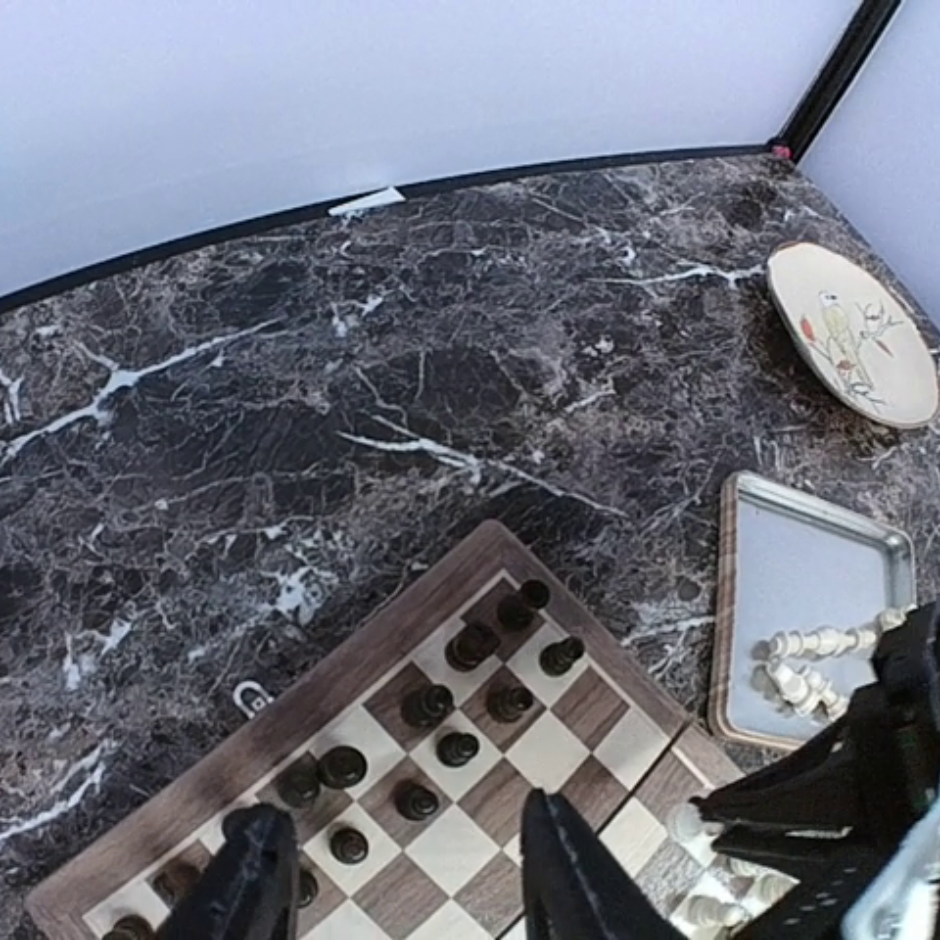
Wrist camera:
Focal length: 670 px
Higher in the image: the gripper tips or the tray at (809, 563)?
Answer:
The tray at (809, 563) is higher in the image.
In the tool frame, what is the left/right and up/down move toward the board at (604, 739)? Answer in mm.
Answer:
Aligning the claw with the board at (604, 739) in gripper coordinates takes 94 millimetres to the right and 143 millimetres down.
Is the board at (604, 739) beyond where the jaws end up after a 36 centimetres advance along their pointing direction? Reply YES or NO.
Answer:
NO.
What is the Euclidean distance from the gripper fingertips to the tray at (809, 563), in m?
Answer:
My estimate: 0.395 metres.
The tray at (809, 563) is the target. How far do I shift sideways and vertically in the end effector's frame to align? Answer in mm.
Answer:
To center the tray at (809, 563) on the tool axis, the gripper moves 268 millimetres to the right and 122 millimetres down.
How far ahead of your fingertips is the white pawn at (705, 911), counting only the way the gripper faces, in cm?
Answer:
7.9 centimetres or so.
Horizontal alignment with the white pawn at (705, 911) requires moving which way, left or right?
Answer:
Right for the white pawn at (705, 911).
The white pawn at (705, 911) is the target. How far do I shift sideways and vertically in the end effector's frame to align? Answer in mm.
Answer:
Go 143 millimetres to the right and 200 millimetres down.
